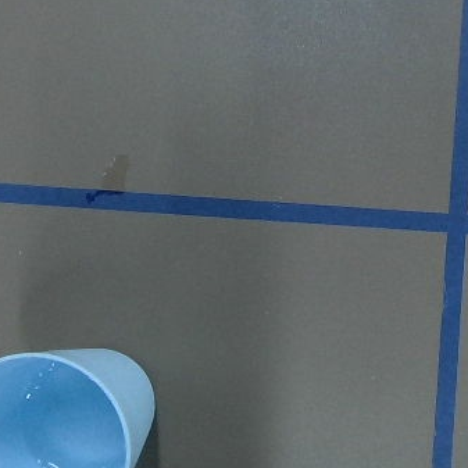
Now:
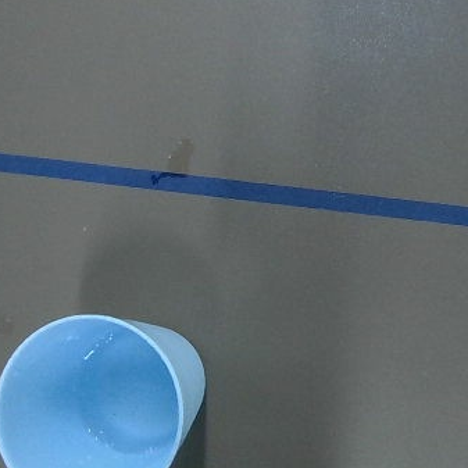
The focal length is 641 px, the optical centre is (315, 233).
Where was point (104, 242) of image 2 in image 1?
[42, 265]
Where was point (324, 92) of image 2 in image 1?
[259, 101]
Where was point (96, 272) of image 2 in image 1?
[35, 297]
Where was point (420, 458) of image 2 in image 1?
[373, 461]
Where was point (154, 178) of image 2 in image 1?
[90, 196]
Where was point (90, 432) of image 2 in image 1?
[40, 462]
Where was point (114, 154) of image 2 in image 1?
[46, 174]
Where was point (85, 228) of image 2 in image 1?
[20, 252]
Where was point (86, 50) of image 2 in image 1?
[9, 66]
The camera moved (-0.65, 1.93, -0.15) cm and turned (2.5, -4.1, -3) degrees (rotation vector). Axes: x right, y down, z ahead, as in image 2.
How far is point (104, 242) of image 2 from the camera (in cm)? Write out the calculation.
Same point in image 1: (42, 265)
Lens distortion: small
Without the rotation = (42, 265) rotated by (-2.5, 4.1, 3) degrees = (92, 279)
Parallax in y = 279 − 242 = 37 px
Pixels from centre = 279 − 233 = 46 px
Depth = (focal length × move down − pixels from centre × move ahead) ÷ parallax = (641 × 1.93 − 46 × (-0.15)) ÷ 37 = (1237.13 − (-6.9)) ÷ 37 = 1244.03 ÷ 37 = 33.6 cm
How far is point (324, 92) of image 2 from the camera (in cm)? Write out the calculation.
Same point in image 1: (259, 101)
Lens distortion: small
Without the rotation = (259, 101) rotated by (-2.5, 4.1, 3) degrees = (311, 129)
Parallax in y = 129 − 92 = 37 px
Pixels from centre = 129 − 233 = -104 px
Depth = (focal length × move down − pixels from centre × move ahead) ÷ parallax = (641 × 1.93 − (-104) × (-0.15)) ÷ 37 = (1237.13 − 15.6) ÷ 37 = 1221.53 ÷ 37 = 33.0 cm
